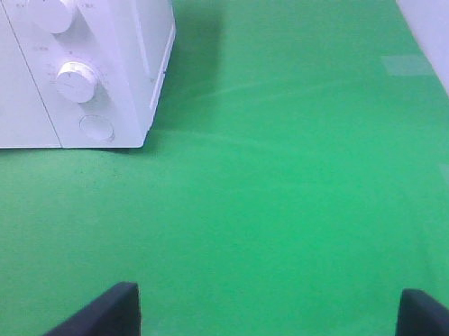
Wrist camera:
<question>With the gripper at the image centre, which of its sides is more likely to bump the microwave at column 76, row 68, right or left?</question>
<answer>Left</answer>
<question>Taking leftward in the camera view as positive, is the sideways position of the round button at column 53, row 15 minus that of the gripper positive or negative?</question>
<answer>Positive</answer>
